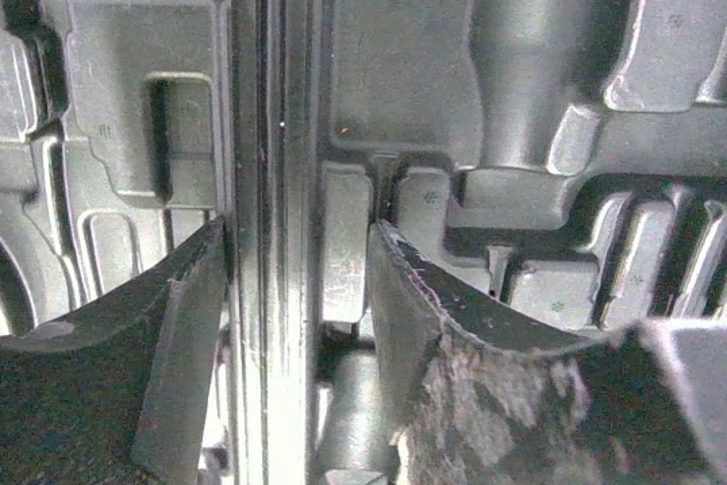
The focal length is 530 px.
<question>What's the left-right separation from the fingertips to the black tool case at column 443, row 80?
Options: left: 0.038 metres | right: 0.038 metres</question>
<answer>right: 0.038 metres</answer>
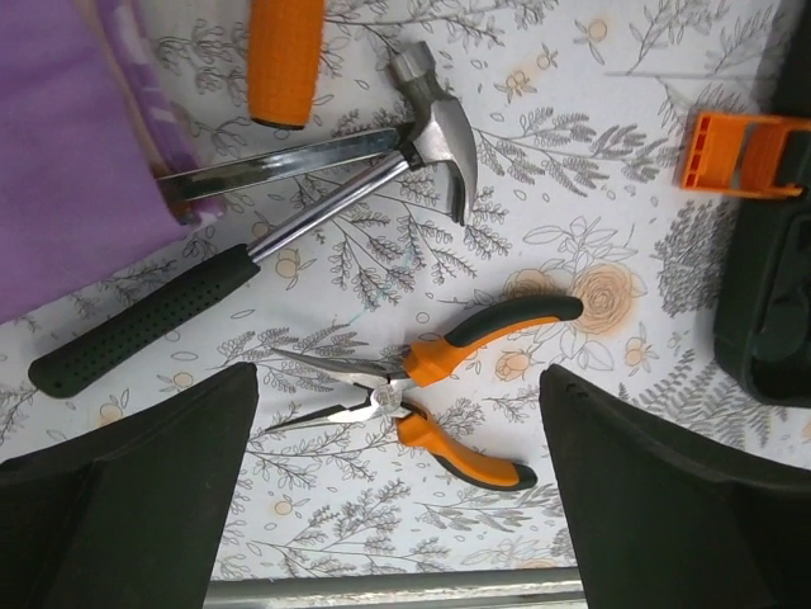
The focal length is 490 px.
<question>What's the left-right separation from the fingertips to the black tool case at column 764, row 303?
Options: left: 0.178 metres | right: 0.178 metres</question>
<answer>right: 0.178 metres</answer>
